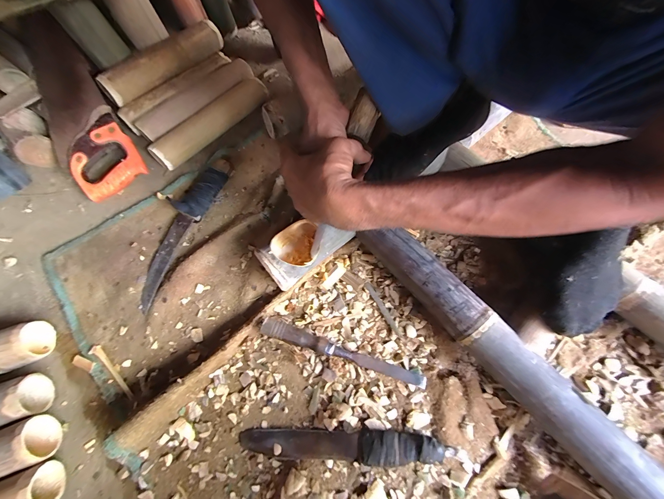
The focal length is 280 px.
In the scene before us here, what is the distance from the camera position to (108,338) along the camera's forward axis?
1.392ft

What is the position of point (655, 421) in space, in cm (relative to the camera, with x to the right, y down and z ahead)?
(42.9, 22.8, 37.0)

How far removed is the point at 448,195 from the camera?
0.24 m

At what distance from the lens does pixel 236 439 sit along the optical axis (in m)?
0.37

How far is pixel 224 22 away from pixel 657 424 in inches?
43.06

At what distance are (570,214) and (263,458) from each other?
1.416ft

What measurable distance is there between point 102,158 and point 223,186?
231 millimetres

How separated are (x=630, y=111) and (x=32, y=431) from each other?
792 millimetres

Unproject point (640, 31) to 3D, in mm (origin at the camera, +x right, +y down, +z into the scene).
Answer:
(279, -197, 253)

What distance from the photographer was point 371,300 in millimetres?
449

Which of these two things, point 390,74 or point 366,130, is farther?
point 366,130

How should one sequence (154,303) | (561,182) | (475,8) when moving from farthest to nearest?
(154,303) → (475,8) → (561,182)

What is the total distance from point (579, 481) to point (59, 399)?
69.5cm

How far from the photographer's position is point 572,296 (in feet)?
1.15

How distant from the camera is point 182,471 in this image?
35.8cm

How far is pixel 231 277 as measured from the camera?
18.33 inches

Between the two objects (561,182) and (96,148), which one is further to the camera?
(96,148)

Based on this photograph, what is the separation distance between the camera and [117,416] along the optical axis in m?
0.39

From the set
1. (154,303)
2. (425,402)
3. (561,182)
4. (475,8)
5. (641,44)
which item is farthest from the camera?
(154,303)

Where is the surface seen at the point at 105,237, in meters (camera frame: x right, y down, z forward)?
(-0.403, -0.021, 0.496)

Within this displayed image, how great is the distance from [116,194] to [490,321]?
2.187 ft

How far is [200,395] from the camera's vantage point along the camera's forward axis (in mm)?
395

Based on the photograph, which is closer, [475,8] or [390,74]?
[475,8]
